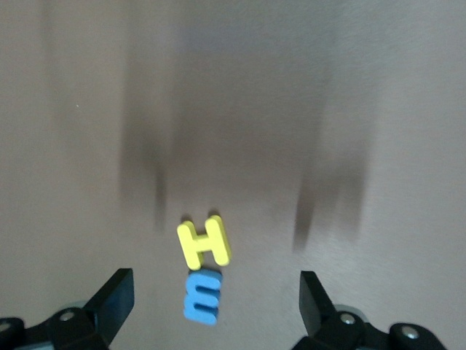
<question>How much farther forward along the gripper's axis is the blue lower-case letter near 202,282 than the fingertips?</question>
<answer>2.5 cm</answer>
